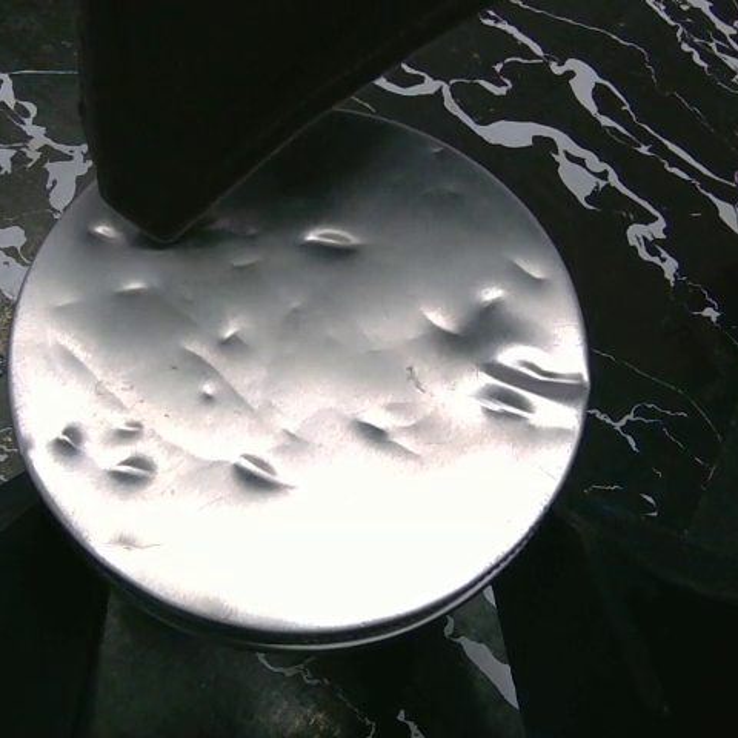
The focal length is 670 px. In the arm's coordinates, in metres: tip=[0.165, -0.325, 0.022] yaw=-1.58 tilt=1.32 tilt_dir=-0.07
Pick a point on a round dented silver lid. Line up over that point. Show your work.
Round dented silver lid: pixel (299, 380)
Spot straight below the gripper: (297, 454)
Error right in the picture ≈ -0.013 m
Error up in the picture ≈ -0.010 m, after correcting for the viewing angle (in raw pixels, the point is above the landing spot)
Picture right, in the arm's axes = (cos(yaw), sin(yaw)) = (cos(-1.58), sin(-1.58)) = (-0.009, -1.000)
Picture up, in the arm's axes = (-sin(yaw), cos(yaw)) = (1.000, -0.009)
Move = error right × picture right + error up × picture up = -0.013 × (-0.009, -1.000) + (-0.010) × (1.000, -0.009) = (-0.010, 0.013) m
New position = tip + move = (0.165, -0.325) + (-0.010, 0.013) = (0.155, -0.312) m
Length of the move = √((-0.010)² + 0.013²) = 0.016 m
Already lined up (within 0.02 m)? 0.016 < 0.02, so yes
